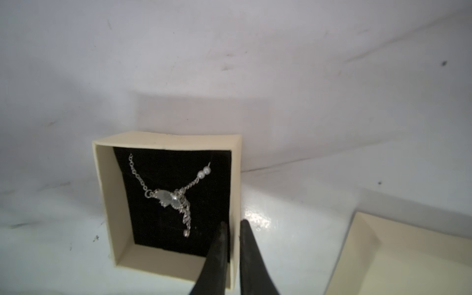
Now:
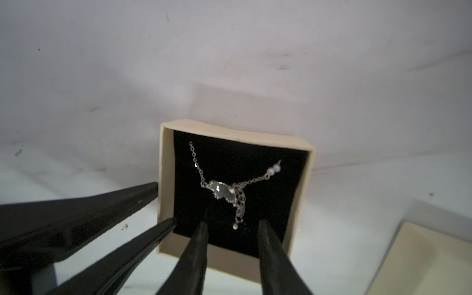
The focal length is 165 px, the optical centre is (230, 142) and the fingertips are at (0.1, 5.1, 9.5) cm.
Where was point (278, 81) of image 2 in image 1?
[223, 81]
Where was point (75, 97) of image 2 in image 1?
[29, 113]
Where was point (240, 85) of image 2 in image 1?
[187, 89]
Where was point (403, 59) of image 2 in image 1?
[341, 51]
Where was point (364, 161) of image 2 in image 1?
[314, 155]
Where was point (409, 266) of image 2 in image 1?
[360, 255]
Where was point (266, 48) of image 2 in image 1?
[208, 49]
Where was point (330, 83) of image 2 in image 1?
[273, 80]
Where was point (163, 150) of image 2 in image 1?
[99, 167]
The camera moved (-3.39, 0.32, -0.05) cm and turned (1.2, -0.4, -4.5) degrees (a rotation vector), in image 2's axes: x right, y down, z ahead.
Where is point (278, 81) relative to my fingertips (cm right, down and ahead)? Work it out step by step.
Same point in image 1: (223, 81)
Lens distortion: small
With the camera's turn undone = (223, 81) rotated by (-1.2, 0.4, 4.5) degrees = (229, 85)
Disparity in x = 229 - 278 = -49 px
Pixels from centre = 229 - 230 = -1 px
Depth = (focal length * move right - pixels from centre * move ahead) / disparity = (165 * (-3.39) - (-1) * (-0.05)) / (-49) = (-559.35 - 0.05) / (-49) = -559.4 / (-49) = 11.4 cm
Right of the camera ≈ 3.3 cm
Down from the camera ≈ -3.9 cm
From the fingertips = (right, down, depth) - fingertips = (3.3, -3.9, 11.4) - (0.1, 5.1, 9.5) = (3.2, -9.0, 1.9) cm
Between the fingers? no
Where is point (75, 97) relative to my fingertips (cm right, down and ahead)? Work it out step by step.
Same point in image 1: (29, 113)
Lens distortion: small
With the camera's turn undone = (29, 113) rotated by (-1.2, 0.4, 4.5) degrees = (35, 101)
Disparity in x = 35 - 75 = -40 px
Pixels from centre = 35 - 230 = -195 px
Depth = (focal length * move right - pixels from centre * move ahead) / disparity = (165 * (-3.39) - (-195) * (-0.05)) / (-40) = (-559.35 - 9.75) / (-40) = -569.1 / (-40) = 14.2 cm
Right of the camera ≈ -13.4 cm
Down from the camera ≈ -3.6 cm
From the fingertips = (right, down, depth) - fingertips = (-13.4, -3.6, 14.2) - (0.1, 5.1, 9.5) = (-13.5, -8.7, 4.7) cm
Between the fingers? no
